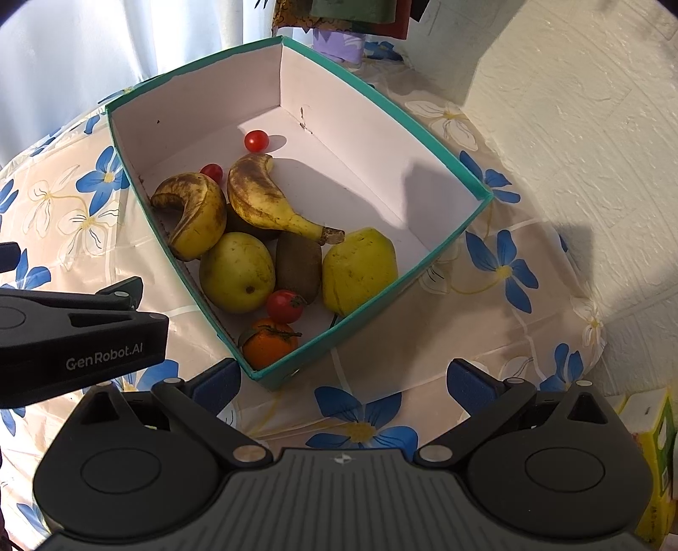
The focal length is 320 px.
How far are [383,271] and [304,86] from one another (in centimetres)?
23.7

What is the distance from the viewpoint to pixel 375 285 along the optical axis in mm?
234

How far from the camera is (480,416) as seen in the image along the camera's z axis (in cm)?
6.7

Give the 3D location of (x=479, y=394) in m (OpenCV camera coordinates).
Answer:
(0.046, 0.037, 0.096)

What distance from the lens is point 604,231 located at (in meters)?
0.286

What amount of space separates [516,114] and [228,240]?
390 mm

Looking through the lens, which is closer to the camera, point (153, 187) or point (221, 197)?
point (221, 197)

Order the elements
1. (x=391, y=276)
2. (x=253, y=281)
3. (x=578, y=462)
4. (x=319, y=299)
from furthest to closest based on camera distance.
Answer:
1. (x=319, y=299)
2. (x=391, y=276)
3. (x=253, y=281)
4. (x=578, y=462)

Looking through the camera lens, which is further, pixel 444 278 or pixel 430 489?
pixel 444 278

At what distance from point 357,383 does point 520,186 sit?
34.2 cm

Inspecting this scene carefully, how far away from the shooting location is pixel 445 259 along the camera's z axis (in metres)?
0.308

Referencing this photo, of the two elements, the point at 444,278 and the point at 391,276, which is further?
the point at 444,278

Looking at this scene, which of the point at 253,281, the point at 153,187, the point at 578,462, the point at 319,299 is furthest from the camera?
the point at 153,187

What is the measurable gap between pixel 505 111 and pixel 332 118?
246 mm

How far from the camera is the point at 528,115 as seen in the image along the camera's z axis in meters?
0.316

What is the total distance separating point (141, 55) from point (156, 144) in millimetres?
262

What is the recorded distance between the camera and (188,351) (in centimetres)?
24.0

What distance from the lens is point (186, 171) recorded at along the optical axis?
0.305m

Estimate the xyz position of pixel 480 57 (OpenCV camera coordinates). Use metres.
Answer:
(0.193, -0.322, 0.327)

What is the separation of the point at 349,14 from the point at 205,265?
10.45 inches

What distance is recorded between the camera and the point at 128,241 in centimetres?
26.5

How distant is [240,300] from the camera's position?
221 millimetres

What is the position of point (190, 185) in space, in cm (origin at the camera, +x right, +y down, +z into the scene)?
(-12.2, -8.0, 22.4)
